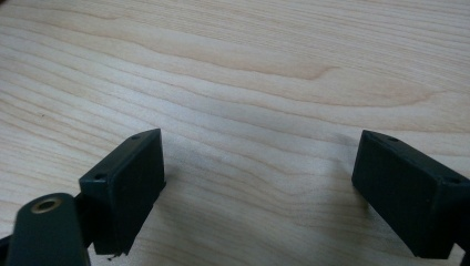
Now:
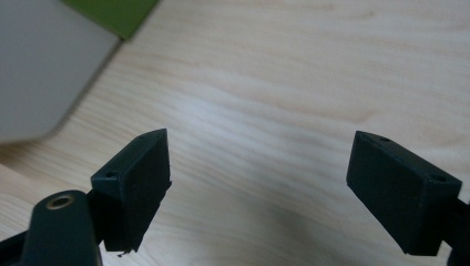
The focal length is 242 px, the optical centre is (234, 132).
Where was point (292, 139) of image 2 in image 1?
[228, 101]
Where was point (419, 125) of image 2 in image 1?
[383, 82]
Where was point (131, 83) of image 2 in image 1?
[18, 40]
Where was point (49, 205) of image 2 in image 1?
on the gripper
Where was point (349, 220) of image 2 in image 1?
[303, 200]
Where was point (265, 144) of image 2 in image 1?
[193, 109]
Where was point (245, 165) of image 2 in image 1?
[164, 136]
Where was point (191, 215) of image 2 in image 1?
hidden
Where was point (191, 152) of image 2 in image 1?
[90, 122]
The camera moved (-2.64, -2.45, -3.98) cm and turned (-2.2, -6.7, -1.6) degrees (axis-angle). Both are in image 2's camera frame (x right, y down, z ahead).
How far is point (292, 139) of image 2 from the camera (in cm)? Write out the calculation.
In image 1: (228, 101)
Lens distortion: small
Without the rotation = (228, 101) rotated by (2.2, 6.7, 1.6) degrees = (257, 92)
Parallax in y = 92 − 139 = -47 px
Pixels from centre = 92 − 132 = -40 px
Depth = (focal length × move down − pixels from centre × move ahead) / parallax = (242 × (-2.45) − (-40) × (-3.98)) / (-47) = (-592.9 − 159.2) / (-47) = -752.1 / (-47) = 16.0 cm
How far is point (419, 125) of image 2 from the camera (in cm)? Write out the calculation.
In image 1: (383, 82)
Lens distortion: small
Without the rotation = (383, 82) rotated by (2.2, 6.7, 1.6) degrees = (429, 72)
Parallax in y = 72 − 125 = -53 px
Pixels from centre = 72 − 132 = -60 px
Depth = (focal length × move down − pixels from centre × move ahead) / parallax = (242 × (-2.45) − (-60) × (-3.98)) / (-53) = (-592.9 − 238.8) / (-53) = -831.7 / (-53) = 15.7 cm
